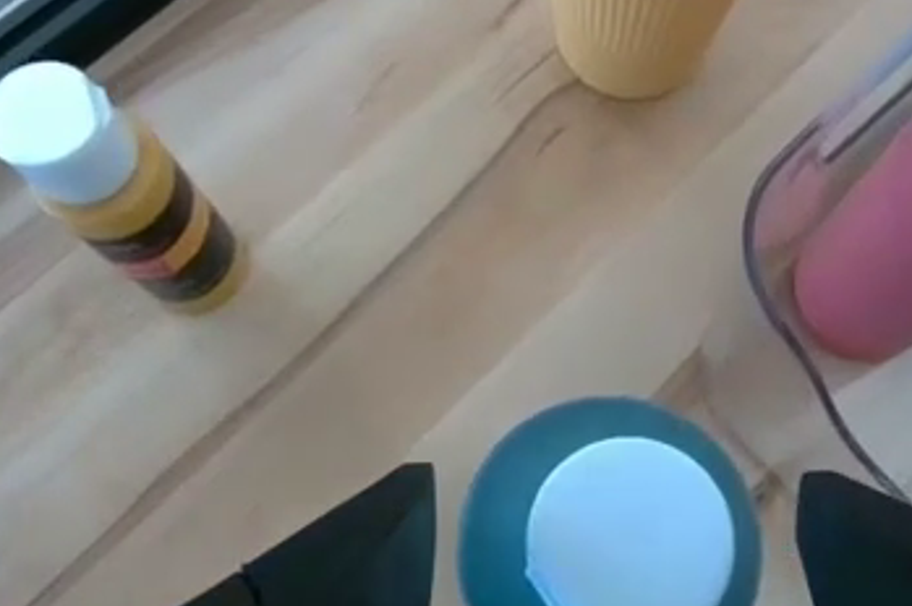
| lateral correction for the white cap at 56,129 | left |
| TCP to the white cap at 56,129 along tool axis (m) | 0.099 |
